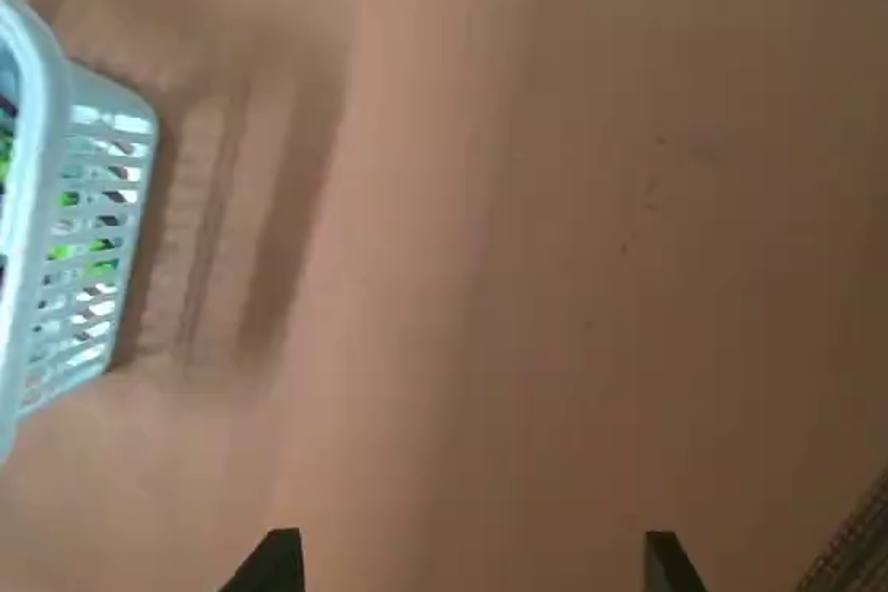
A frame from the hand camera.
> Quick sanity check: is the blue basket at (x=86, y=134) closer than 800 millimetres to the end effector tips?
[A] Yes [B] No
A
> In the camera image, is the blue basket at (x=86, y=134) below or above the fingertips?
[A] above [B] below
A
